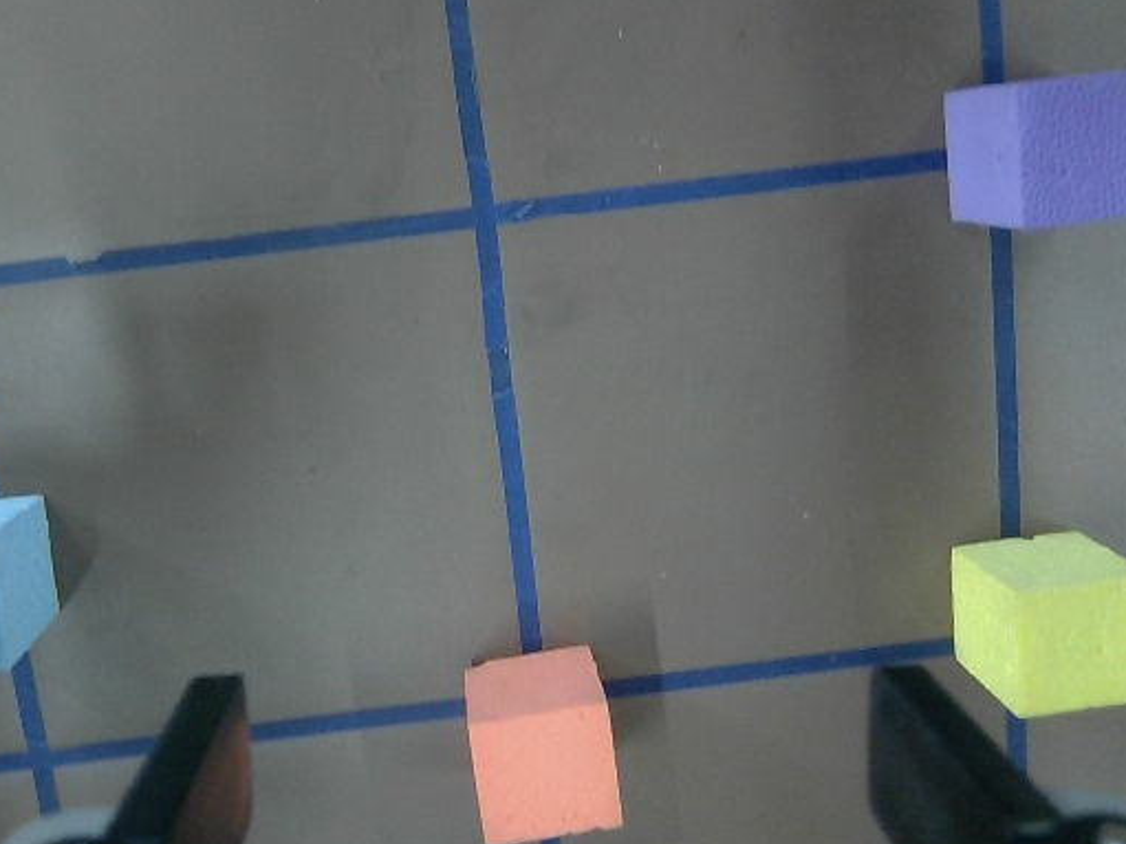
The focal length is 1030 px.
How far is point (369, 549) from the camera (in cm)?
48.9
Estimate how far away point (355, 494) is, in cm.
48.5
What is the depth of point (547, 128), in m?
0.46
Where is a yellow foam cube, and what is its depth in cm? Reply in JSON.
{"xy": [1052, 611], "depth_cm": 43.7}
